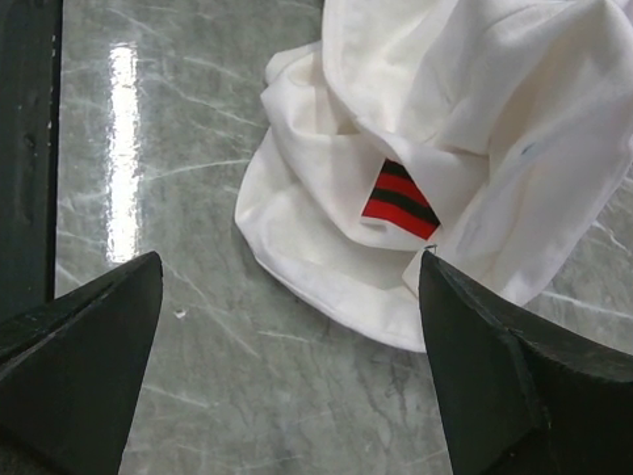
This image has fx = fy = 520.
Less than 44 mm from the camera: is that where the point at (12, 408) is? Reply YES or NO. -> NO.
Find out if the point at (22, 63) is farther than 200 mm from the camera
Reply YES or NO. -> YES.
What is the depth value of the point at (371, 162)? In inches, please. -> 11.9 in, roughly.
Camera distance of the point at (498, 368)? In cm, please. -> That's 8.9 cm.
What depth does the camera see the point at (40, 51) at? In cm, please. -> Roughly 33.2 cm.
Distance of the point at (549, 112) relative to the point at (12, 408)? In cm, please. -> Estimated: 17.9 cm.
